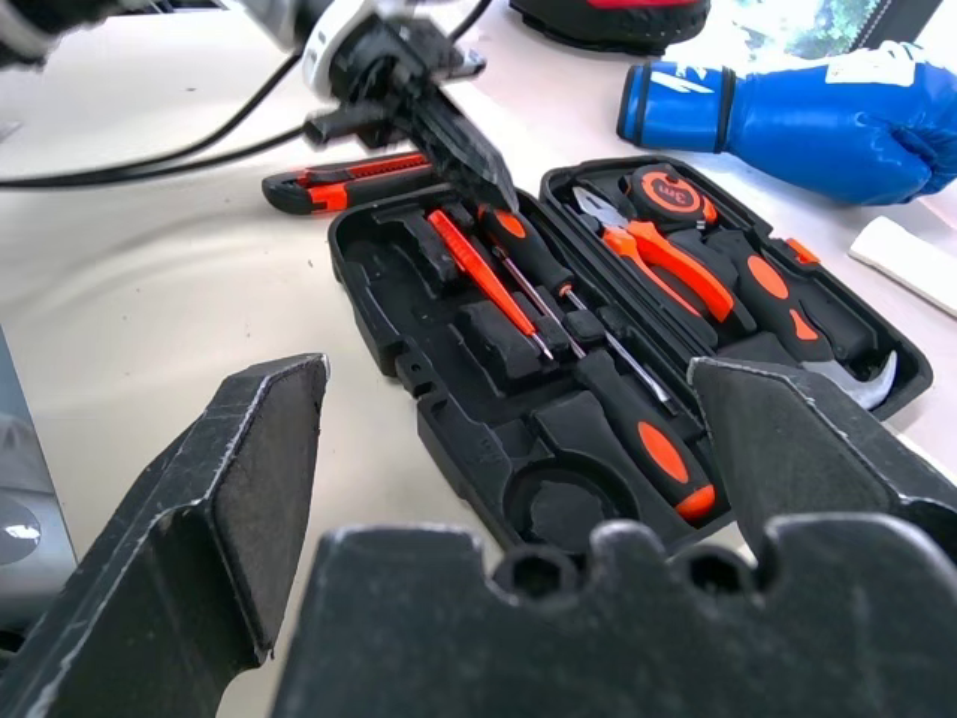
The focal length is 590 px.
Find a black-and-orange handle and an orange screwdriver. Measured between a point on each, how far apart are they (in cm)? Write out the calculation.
Black-and-orange handle: pixel (652, 445), depth ~ 25.5 cm
Orange screwdriver: pixel (459, 247), depth ~ 32.1 cm
Offset in the image plane ~ 13.0 cm
Depth offset = 32.1 - 25.5 = 6.6 cm
Straight-line distance = sqrt(offset in the image plane**2 + depth offset**2) = sqrt(13.0**2 + 6.6**2) = 14.6 cm
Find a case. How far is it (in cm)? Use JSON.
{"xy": [527, 445], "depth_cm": 25.5}
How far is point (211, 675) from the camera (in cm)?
6.2
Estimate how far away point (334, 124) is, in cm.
27.7
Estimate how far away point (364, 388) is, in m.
0.27
